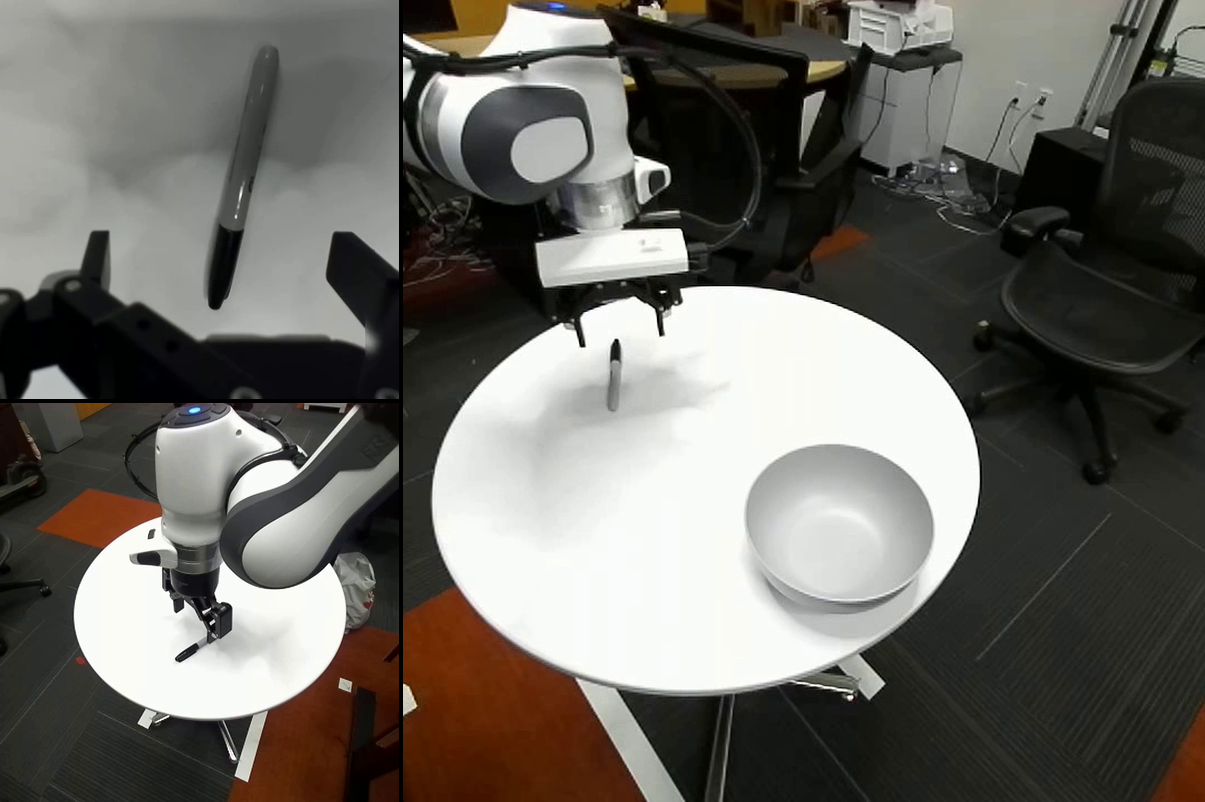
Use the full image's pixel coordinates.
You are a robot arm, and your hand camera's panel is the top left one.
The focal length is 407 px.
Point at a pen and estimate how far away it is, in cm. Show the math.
Pixel: (249, 149)
Edge pixels: (211, 308), (271, 46)
Apparent size = √((271 - 211)² + (308 - 46)²) = 269 px
Physical size ≈ 14.2 cm
Distance from the camera = focal length · physical size / apparent size = 407 · 14.2 / 269 = 21.5 cm
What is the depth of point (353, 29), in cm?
18.1
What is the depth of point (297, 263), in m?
0.229
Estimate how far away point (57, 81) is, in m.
0.192
